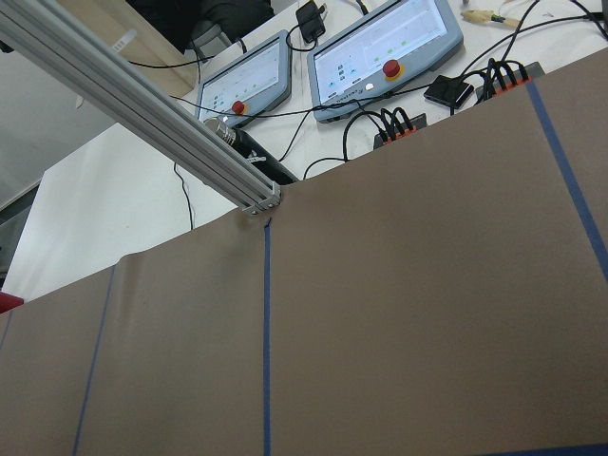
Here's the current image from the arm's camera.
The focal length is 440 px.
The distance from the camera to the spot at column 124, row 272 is 86 cm.
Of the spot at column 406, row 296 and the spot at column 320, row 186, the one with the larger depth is the spot at column 320, row 186.
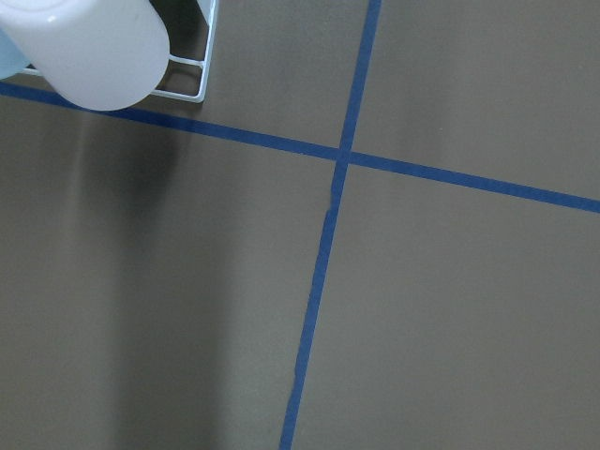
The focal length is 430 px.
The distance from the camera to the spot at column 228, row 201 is 35 cm.
